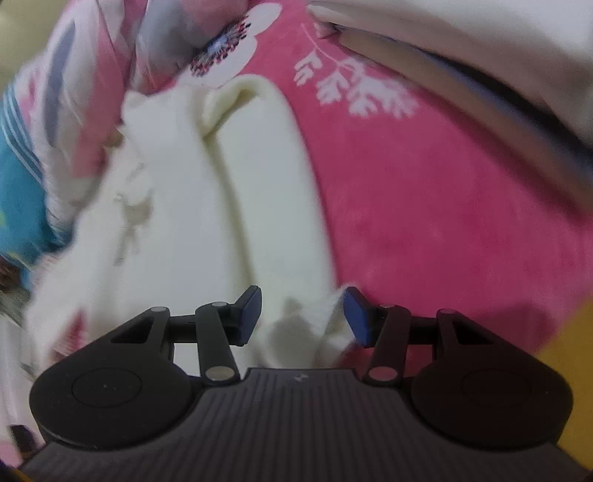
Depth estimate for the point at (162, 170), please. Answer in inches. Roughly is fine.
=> 10 inches
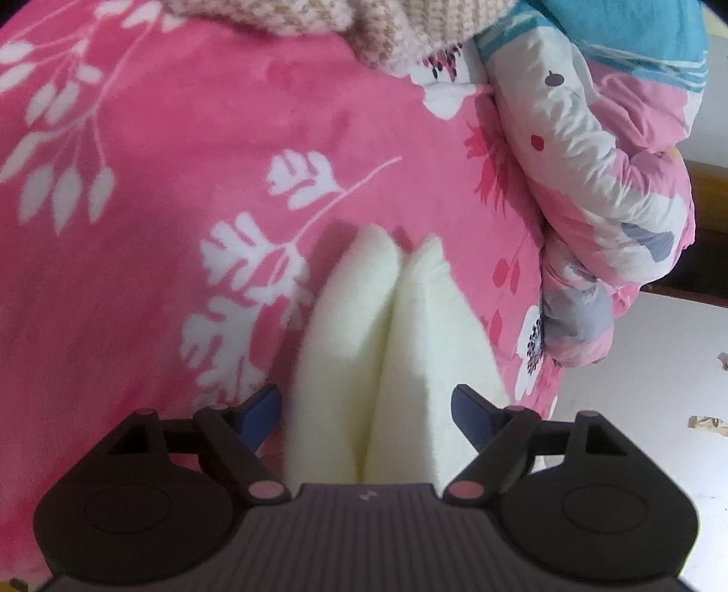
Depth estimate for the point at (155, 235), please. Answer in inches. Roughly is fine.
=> 4 inches
